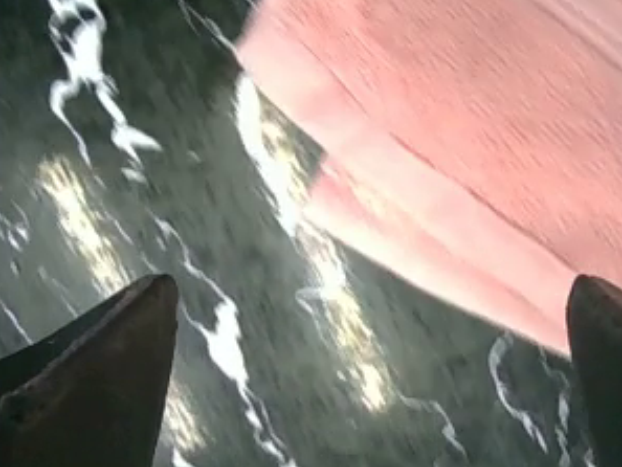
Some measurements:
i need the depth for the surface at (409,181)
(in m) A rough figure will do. approximately 0.21 m
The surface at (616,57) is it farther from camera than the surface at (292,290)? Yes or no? no
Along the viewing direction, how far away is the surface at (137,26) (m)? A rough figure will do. approximately 0.22 m
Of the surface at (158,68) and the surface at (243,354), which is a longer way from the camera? the surface at (243,354)
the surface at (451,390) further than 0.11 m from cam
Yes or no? yes
